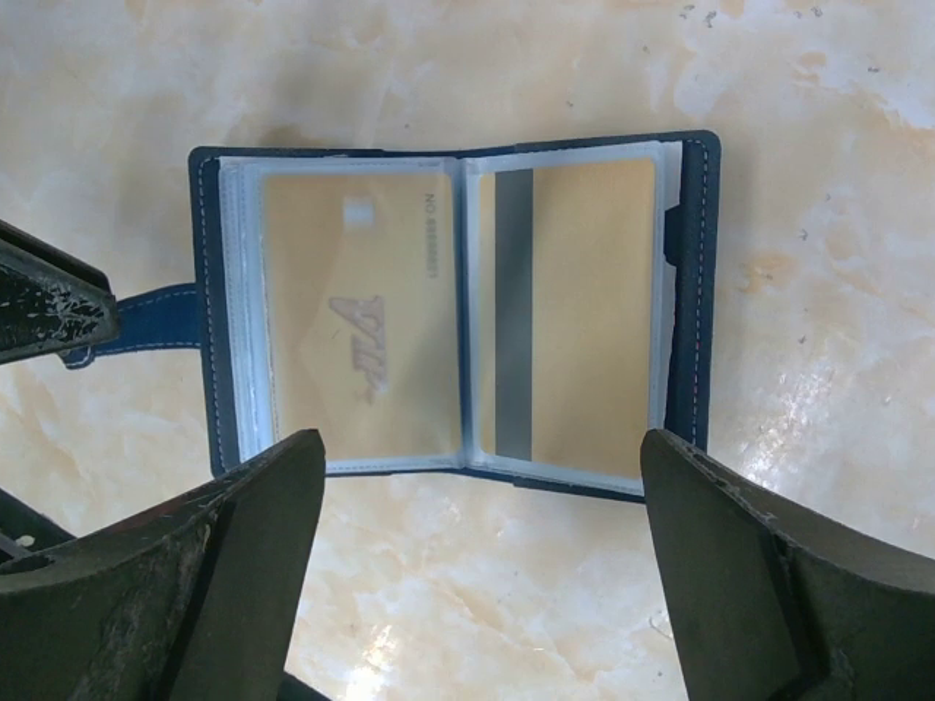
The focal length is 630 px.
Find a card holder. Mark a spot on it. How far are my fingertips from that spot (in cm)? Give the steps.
Where the fingertips would meet: at (481, 442), depth ≈ 14.9 cm
Card holder: at (555, 460), depth ≈ 18.3 cm
Forward = object depth − fingertip depth = 18.3 − 14.9 = 3.4 cm
Right of the fingertips ≈ 2.0 cm
Down from the fingertips ≈ 1.0 cm
Distance = √(forward² + right² + down²) = √(3.4² + 2.0² + 1.0²) = 4.1 cm
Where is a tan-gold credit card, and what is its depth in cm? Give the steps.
Pixel: (363, 313)
Edges: (357, 174), (366, 459)
Size in pixels = √((366 − 357)² + (459 − 174)²) = 285 px
Physical size ≈ 8.3 cm
Depth = focal length × physical size / size in pixels = 630 × 8.3 / 285 = 18.3 cm
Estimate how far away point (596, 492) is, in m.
0.18
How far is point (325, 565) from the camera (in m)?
0.23
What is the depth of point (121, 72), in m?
0.22
